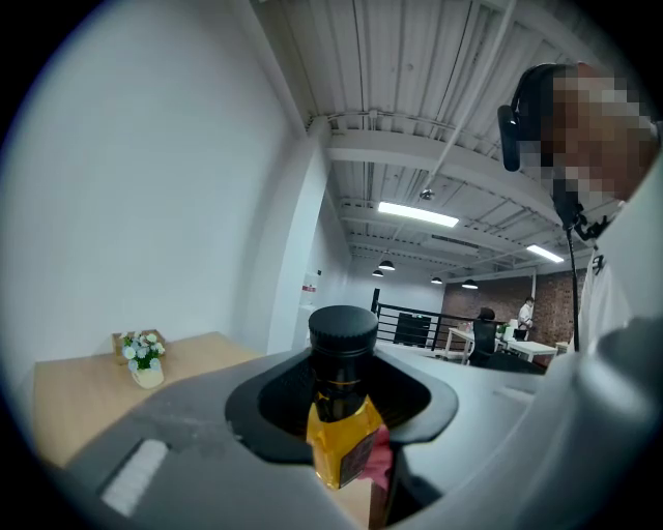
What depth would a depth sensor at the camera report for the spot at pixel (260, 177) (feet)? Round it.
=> 3
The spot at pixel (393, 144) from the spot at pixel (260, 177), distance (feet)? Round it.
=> 5
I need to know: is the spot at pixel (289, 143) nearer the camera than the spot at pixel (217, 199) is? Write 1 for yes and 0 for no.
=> 0
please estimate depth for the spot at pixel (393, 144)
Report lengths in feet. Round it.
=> 4
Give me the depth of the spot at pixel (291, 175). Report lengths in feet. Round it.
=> 4
